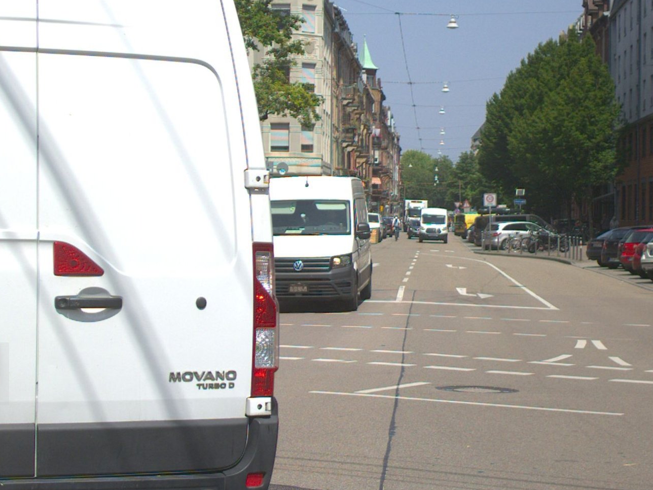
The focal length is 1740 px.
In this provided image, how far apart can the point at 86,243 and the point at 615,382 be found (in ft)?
39.5

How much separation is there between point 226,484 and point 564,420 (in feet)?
24.9

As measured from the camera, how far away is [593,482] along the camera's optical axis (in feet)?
33.8

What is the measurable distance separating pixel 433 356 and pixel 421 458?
9.41m

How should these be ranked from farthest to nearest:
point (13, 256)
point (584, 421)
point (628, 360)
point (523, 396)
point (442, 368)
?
point (628, 360) > point (442, 368) > point (523, 396) > point (584, 421) > point (13, 256)

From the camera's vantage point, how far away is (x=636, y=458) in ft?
37.7

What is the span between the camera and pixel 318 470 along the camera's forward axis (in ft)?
34.3

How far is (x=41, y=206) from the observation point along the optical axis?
6.39 m

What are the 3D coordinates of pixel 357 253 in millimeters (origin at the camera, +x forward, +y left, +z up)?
(31936, -567, -164)

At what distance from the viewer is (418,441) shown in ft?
39.7

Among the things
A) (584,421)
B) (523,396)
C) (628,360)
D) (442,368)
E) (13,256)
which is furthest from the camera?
(628,360)

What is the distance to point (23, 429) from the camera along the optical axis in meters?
6.35

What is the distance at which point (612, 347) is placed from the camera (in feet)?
75.9

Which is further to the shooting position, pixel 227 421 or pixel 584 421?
pixel 584 421

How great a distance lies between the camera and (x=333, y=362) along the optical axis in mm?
19262

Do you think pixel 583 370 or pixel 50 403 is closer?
pixel 50 403

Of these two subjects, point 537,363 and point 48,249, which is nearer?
point 48,249

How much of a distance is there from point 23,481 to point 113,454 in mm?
360

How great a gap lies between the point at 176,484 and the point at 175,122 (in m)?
1.36

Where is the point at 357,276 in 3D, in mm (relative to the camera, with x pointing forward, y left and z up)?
(31873, -566, -573)

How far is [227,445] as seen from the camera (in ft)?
21.7

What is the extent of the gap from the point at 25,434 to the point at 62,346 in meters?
0.35

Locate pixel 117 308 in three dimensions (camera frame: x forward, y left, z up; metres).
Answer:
(6.46, 0.78, -0.24)
